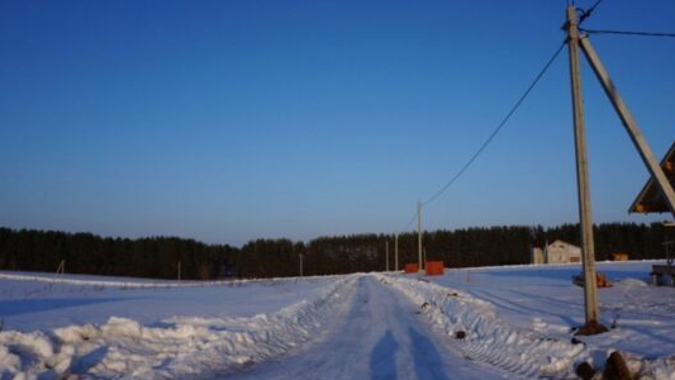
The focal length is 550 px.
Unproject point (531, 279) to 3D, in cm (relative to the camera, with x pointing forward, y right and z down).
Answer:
(3747, 1345, 620)

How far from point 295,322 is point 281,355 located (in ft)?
16.4

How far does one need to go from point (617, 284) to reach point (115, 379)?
25.3m

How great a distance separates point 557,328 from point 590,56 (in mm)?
5788

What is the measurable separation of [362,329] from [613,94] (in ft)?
27.3

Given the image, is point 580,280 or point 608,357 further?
point 580,280

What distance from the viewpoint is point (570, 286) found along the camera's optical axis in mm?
26707

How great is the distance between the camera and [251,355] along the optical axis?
1043 centimetres

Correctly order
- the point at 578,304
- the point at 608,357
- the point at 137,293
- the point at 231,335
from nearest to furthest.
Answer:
1. the point at 608,357
2. the point at 231,335
3. the point at 578,304
4. the point at 137,293

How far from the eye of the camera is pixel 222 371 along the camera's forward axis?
8907 millimetres

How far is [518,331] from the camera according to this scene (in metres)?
11.4

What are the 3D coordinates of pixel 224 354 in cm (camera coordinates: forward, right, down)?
(1011, -208, 303)

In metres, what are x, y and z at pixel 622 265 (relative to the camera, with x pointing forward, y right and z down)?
(59.51, 31.56, 8.35)

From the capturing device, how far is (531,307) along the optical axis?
1734 cm

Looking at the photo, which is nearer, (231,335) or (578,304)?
(231,335)

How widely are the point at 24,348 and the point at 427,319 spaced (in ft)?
38.2

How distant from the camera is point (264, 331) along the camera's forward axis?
12910 mm

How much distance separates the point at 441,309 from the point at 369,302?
19.5 feet

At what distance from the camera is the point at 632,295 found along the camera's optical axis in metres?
19.9

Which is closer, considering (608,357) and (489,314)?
(608,357)

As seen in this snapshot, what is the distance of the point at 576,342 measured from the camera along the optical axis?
9.20 meters

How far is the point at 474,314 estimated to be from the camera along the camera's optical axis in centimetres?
1490

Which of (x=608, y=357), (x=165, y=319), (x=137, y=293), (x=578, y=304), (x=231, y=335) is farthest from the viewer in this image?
(x=137, y=293)
